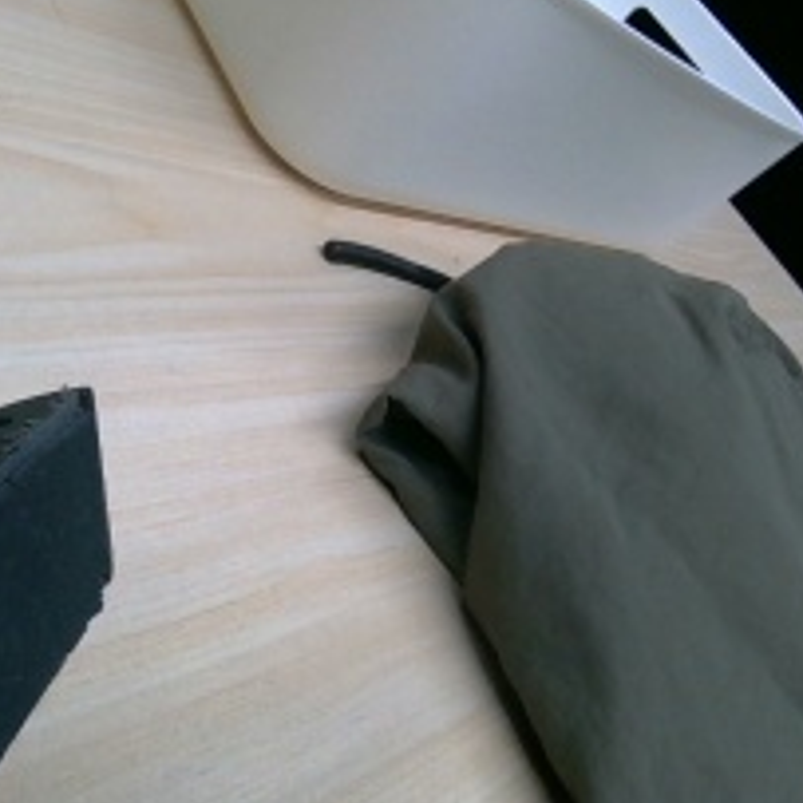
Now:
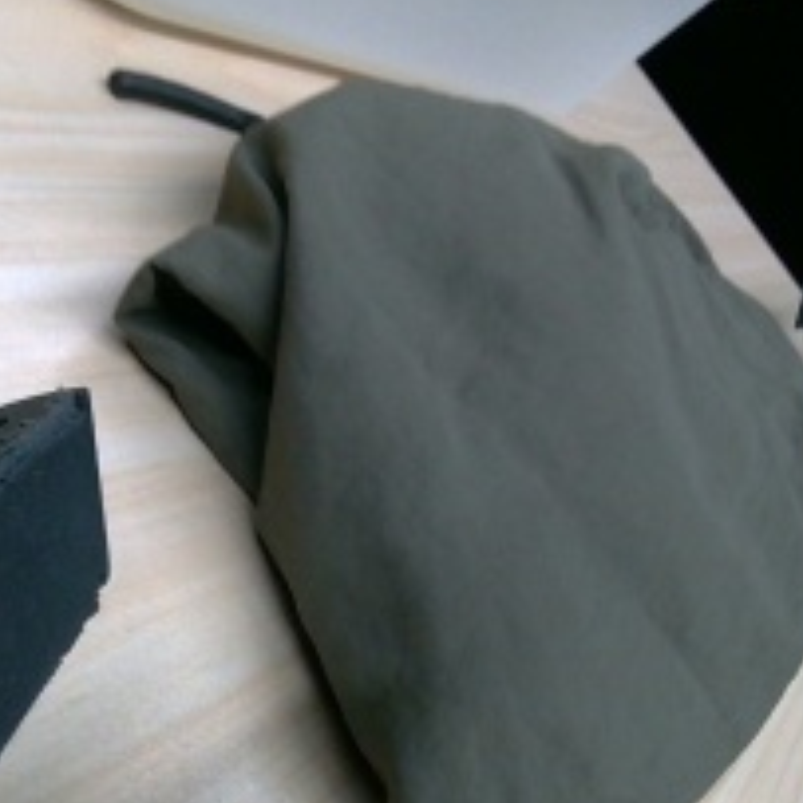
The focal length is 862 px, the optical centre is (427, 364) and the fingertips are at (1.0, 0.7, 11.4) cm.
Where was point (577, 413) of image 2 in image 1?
[709, 509]
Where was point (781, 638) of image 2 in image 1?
out of view
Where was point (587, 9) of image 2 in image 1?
[688, 165]
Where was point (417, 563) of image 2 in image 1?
[598, 624]
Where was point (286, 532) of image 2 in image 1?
[492, 600]
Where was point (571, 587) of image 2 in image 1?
[713, 650]
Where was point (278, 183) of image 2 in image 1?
[471, 331]
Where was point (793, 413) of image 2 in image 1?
out of view
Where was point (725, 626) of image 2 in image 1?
out of view
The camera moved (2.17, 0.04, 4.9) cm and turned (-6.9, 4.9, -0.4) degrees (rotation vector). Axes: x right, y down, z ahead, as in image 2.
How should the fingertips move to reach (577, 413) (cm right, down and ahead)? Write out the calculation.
In image 1: (709, 509)
Lens distortion: small
Without the rotation = (709, 509) rotated by (6.9, -4.9, 0.4) degrees = (626, 403)
Disparity in x = 626 − 577 = 49 px
Pixels from centre = 626 − 427 = 199 px
Depth = (focal length × move right − pixels from centre × move ahead) / disparity = (862 × 2.17 − 199 × 4.9) / 49 = (1870.54 − 975.1) / 49 = 895.44 / 49 = 18.3 cm
Right of the camera = (x − centre x) × depth / focal length = (577 − 427) × 18.3 / 862 = 3.2 cm
Down from the camera = (y − centre y) × depth / focal length = (413 − 364) × 18.3 / 862 = 1.0 cm
From the fingertips = (right, down, depth) − fingertips = (3.2, 1.0, 18.3) − (1.0, 0.7, 11.4) = (2.2, 0.3, 6.9) cm
If I closed now, would that point be between the fingertips? no
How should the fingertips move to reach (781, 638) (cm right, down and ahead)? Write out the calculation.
In image 1: out of view, so can't triangulate
Estimated depth ≈ 20.9 cm
Right of the camera = (x − centre x) × depth / focal length = (781 − 427) × 20.9 / 862 = 8.6 cm
Down from the camera = (y − centre y) × depth / focal length = (638 − 364) × 20.9 / 862 = 6.6 cm
From the fingertips = (right, down, depth) − fingertips = (8.6, 6.6, 20.9) − (1.0, 0.7, 11.4) = (7.6, 5.9, 9.5) cm
If I closed now, would that point be between the fingertips? no
